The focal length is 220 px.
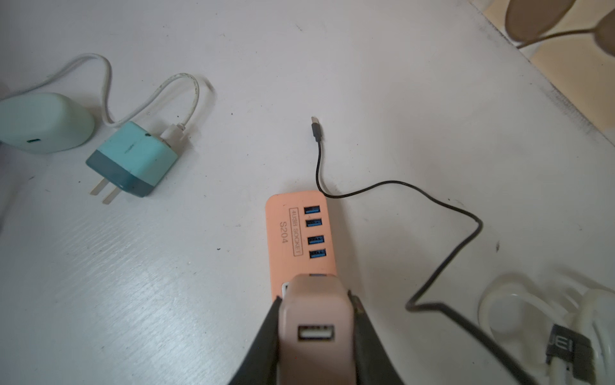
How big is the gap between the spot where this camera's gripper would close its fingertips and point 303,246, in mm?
69

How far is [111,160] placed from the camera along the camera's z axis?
0.17 m

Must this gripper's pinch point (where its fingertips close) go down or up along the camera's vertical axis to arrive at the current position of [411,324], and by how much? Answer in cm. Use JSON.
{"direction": "down", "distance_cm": 6.0}

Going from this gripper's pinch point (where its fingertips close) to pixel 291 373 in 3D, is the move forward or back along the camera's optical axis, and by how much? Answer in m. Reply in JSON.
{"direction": "back", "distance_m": 0.026}

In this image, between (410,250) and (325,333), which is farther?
(410,250)

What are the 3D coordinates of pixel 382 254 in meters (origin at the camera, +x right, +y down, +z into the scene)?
(0.065, 0.056, 0.199)

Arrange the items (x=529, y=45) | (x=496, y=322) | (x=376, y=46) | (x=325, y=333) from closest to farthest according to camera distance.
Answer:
1. (x=325, y=333)
2. (x=496, y=322)
3. (x=376, y=46)
4. (x=529, y=45)

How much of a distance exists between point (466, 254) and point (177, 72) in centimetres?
33.7

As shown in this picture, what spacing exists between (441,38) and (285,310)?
35.5cm

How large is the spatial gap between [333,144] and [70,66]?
27.0 centimetres

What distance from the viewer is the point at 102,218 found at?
181 mm

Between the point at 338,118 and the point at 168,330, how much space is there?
0.23 m

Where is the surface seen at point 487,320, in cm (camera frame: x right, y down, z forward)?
(15.7, 11.1, 19.4)

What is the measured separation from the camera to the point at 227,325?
0.564 feet

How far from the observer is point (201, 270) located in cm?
18.0

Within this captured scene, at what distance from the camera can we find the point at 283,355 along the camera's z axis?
0.228 ft

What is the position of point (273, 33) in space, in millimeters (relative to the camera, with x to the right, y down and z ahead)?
(-45, -168, 251)

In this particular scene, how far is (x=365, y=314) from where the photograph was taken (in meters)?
0.08

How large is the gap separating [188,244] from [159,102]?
13.5 cm

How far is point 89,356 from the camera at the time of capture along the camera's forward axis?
0.16 metres

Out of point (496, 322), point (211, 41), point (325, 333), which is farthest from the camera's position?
point (211, 41)

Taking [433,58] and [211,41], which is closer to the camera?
[211,41]

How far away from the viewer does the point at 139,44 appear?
0.23m

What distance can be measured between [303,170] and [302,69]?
0.11 meters

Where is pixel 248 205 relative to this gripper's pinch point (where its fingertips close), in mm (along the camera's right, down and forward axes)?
(-59, -36, 101)

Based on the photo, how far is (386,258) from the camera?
19.9 centimetres

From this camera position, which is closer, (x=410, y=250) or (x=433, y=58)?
(x=410, y=250)
